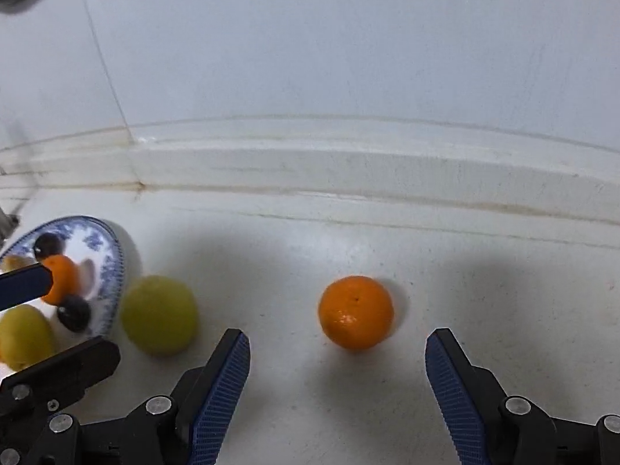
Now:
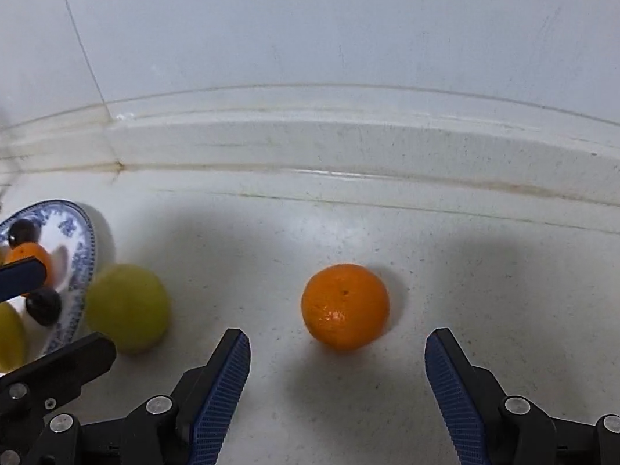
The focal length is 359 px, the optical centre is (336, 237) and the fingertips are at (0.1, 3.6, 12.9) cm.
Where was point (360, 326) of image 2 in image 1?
[369, 328]
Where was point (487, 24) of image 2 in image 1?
[480, 62]
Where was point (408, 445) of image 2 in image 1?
[412, 444]
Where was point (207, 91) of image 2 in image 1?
[226, 119]
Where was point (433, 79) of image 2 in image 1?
[432, 111]
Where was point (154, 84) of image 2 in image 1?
[175, 111]
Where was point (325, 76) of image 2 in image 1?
[335, 109]
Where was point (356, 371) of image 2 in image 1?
[366, 369]
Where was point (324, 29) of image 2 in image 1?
[334, 67]
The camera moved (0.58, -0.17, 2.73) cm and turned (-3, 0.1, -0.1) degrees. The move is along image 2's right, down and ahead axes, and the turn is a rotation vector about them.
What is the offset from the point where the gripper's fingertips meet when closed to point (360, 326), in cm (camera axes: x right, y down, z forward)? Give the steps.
Same point in image 1: (369, 328)
Lens distortion: small
Corrected for the turn = (369, 328) rotated by (3, -0.1, 0.1) degrees = (368, 308)
Parallax in y = 308 - 326 = -18 px
Pixels from centre = 308 - 237 = 71 px
Depth = (focal length × move down - pixels from centre × move ahead) / parallax = (359 × (-0.17) - 71 × 2.73) / (-18) = (-61.03 - 193.83) / (-18) = -254.86 / (-18) = 14.2 cm
Right of the camera = (x - centre x) × depth / focal length = (360 - 336) × 14.2 / 359 = 0.9 cm
Down from the camera = (y - centre y) × depth / focal length = (326 - 237) × 14.2 / 359 = 3.5 cm
Offset = (right, down, depth) - fingertips = (0.9, 3.5, 14.2) - (0.1, 3.6, 12.9) = (0.8, -0.1, 1.3) cm
Between the fingers? maybe
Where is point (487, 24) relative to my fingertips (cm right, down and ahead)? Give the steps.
Same point in image 1: (480, 62)
Lens distortion: too large to triangulate
Depth by eye ≈ 16.4 cm
Right of the camera ≈ 8.6 cm
Down from the camera ≈ -12.1 cm
Offset = (right, down, depth) - fingertips = (8.6, -12.1, 16.4) - (0.1, 3.6, 12.9) = (8.5, -15.7, 3.5) cm
Between the fingers? no
